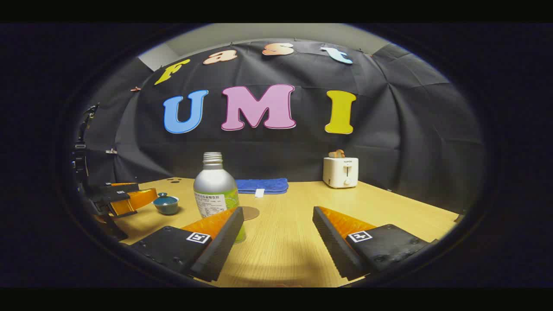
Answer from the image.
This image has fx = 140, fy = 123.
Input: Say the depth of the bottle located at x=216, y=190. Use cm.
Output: 15 cm
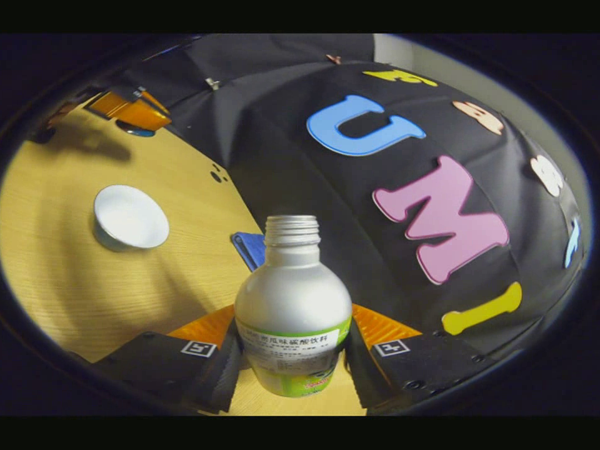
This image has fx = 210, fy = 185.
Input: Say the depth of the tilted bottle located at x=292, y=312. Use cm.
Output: 8 cm
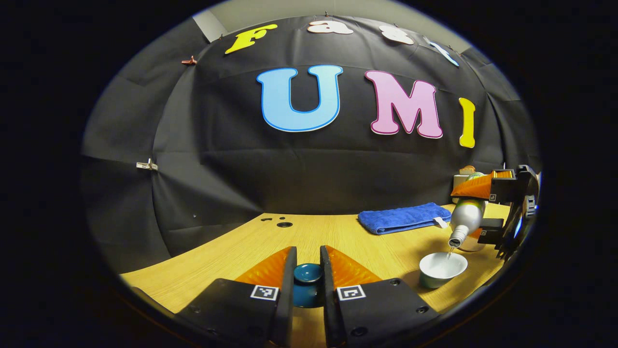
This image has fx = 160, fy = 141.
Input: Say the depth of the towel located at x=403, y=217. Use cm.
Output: 44 cm
